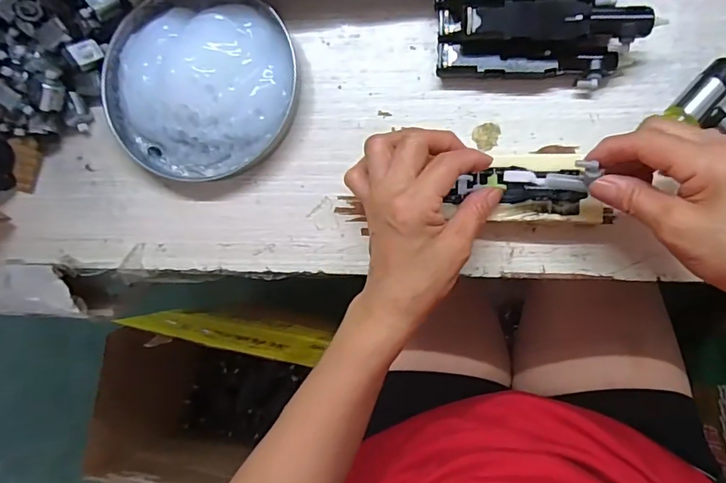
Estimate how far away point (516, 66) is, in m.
0.326
